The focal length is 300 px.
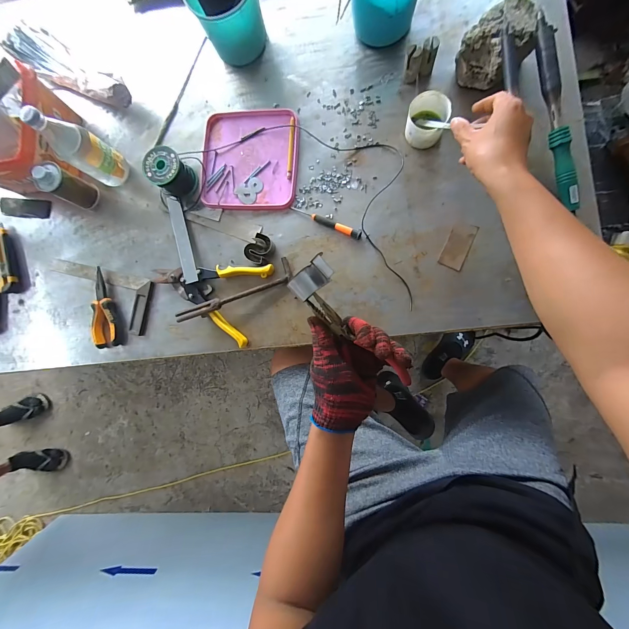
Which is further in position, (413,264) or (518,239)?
(413,264)

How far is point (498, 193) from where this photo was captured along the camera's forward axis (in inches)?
14.29

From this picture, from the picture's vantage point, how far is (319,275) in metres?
0.331

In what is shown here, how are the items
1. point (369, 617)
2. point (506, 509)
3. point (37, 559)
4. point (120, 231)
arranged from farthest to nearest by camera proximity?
point (37, 559)
point (120, 231)
point (506, 509)
point (369, 617)

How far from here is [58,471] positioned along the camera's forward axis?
4.693 feet

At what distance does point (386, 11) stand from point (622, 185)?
59.6cm

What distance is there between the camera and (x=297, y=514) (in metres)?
0.358

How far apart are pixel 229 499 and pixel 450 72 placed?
5.263 feet

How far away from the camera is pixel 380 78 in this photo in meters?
0.545

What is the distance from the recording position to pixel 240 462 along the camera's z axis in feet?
4.329

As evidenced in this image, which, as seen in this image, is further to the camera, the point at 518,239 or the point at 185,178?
the point at 185,178

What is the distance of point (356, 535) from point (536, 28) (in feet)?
2.586

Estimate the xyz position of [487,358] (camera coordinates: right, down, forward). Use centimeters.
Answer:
(69.9, 17.6, 120.5)

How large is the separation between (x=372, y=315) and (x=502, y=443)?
334 mm

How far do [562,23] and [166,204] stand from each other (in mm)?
762

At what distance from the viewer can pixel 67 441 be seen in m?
1.441

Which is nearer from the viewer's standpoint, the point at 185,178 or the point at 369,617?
the point at 369,617

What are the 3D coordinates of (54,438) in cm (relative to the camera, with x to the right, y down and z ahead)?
(-125.0, 59.6, 143.6)

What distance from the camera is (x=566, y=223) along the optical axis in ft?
1.002

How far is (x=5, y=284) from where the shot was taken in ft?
2.063

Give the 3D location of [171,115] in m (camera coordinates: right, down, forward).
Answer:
(-0.288, -0.402, 0.603)

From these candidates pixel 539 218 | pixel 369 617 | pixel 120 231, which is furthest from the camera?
pixel 120 231

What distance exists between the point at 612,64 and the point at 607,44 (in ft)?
0.259
